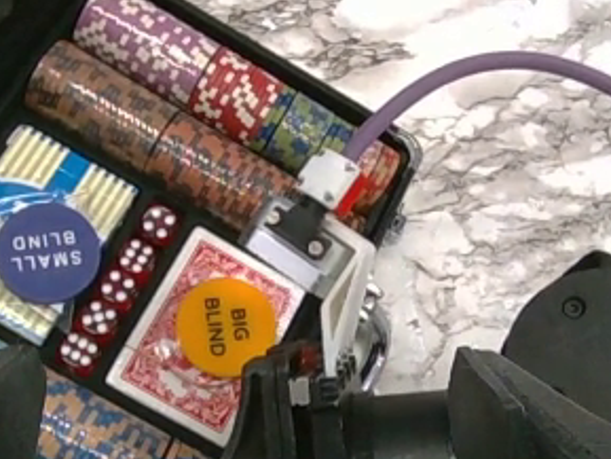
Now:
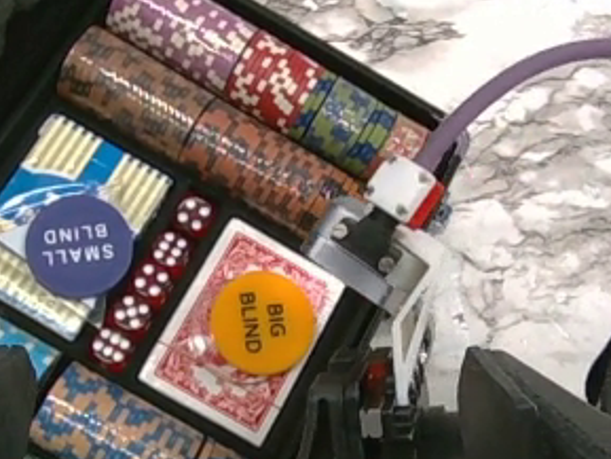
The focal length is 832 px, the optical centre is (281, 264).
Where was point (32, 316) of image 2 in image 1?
[0, 321]
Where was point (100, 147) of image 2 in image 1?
[67, 157]
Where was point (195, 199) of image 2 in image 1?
[160, 208]
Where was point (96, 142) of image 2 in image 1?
[63, 152]
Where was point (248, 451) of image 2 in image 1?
[213, 451]
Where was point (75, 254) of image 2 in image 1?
[43, 261]
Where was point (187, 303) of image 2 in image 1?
[152, 308]
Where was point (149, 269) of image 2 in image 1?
[115, 276]
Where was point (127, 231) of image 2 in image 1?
[95, 238]
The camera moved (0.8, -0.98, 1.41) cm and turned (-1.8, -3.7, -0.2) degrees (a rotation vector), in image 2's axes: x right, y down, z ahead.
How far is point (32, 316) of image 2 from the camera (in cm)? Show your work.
Match in image 1: (0, 321)
Lens distortion: small
Without the rotation = (0, 321) rotated by (1.8, 3.7, 0.2) degrees = (59, 293)
Disparity in x = 59 - 32 = 27 px
Pixels from centre = 59 - 281 = -222 px
Depth = (focal length · move right - pixels from centre · move ahead) / disparity = (832 · 0.8 - (-222) · 1.41) / 27 = (665.6 - (-313.02)) / 27 = 978.62 / 27 = 36.2 cm
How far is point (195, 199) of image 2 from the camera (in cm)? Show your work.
Match in image 1: (160, 208)
Lens distortion: small
Without the rotation = (160, 208) rotated by (1.8, 3.7, 0.2) degrees = (214, 182)
Disparity in x = 214 - 195 = 19 px
Pixels from centre = 214 - 281 = -67 px
Depth = (focal length · move right - pixels from centre · move ahead) / disparity = (832 · 0.8 - (-67) · 1.41) / 19 = (665.6 - (-94.47)) / 19 = 760.07 / 19 = 40.0 cm
